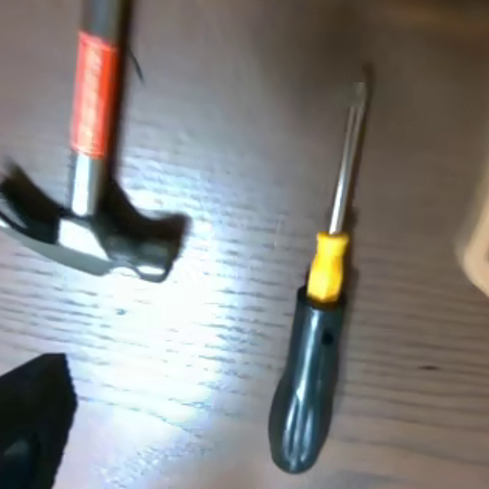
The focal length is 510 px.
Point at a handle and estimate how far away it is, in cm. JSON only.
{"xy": [306, 385], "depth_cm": 17.9}
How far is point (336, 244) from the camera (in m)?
0.165
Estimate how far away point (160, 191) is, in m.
0.172
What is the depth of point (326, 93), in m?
0.158
